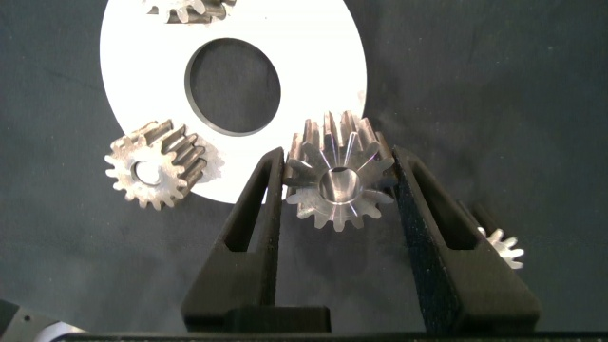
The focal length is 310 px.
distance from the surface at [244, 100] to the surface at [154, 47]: 5.1 cm
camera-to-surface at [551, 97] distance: 15.8 cm
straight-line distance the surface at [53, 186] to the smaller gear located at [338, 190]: 19.7 cm
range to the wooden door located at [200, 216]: Wooden door not found
